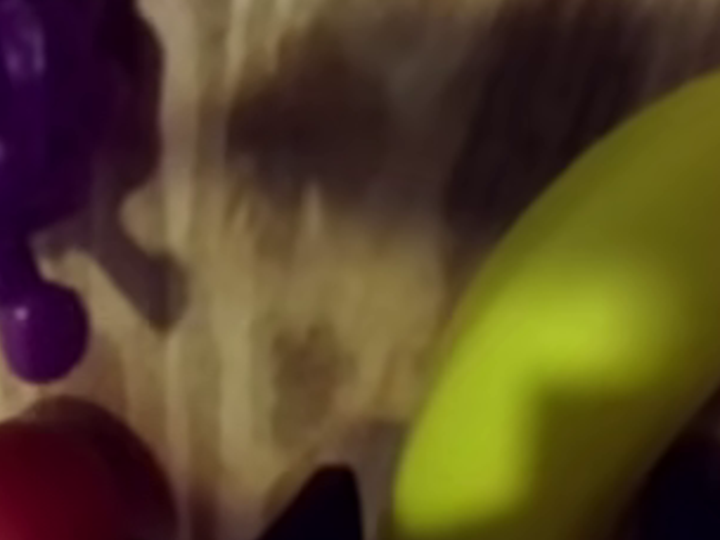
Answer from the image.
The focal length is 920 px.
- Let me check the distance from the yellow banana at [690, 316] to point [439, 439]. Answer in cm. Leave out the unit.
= 3.8
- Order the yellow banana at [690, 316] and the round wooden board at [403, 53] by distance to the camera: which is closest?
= yellow banana
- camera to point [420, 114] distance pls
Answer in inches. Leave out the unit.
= 5.9
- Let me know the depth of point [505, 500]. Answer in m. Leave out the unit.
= 0.118
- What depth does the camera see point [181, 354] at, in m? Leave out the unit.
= 0.180
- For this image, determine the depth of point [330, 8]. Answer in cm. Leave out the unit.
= 15.1
